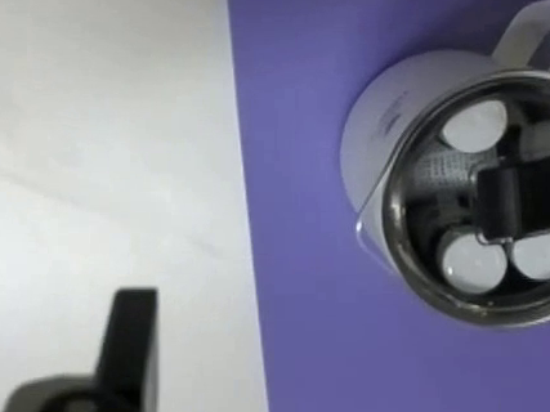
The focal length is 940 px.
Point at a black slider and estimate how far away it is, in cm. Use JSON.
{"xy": [541, 195], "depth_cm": 31.4}
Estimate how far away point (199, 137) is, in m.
0.397
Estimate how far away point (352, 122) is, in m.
0.378
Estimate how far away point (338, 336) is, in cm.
41.9
